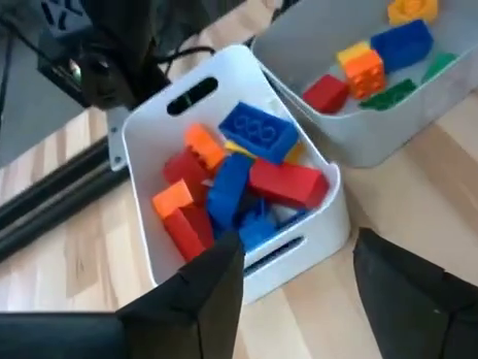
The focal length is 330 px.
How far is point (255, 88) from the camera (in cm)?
31.4
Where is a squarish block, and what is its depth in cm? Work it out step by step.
Pixel: (292, 185)
Edges: (284, 206), (292, 164)
Size in pixels = √((292 - 284)² + (206 - 164)²) = 43 px
True size ≈ 3.4 cm
Depth = focal length · true size / size in pixels = 330 · 3.4 / 43 = 26.1 cm
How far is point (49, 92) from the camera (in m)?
2.549
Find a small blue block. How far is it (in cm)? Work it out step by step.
Pixel: (260, 132)
Edges: (249, 150), (267, 113)
Size in pixels = √((267 - 249)² + (150 - 113)²) = 41 px
True size ≈ 3.4 cm
Depth = focal length · true size / size in pixels = 330 · 3.4 / 41 = 27.4 cm
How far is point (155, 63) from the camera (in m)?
0.334
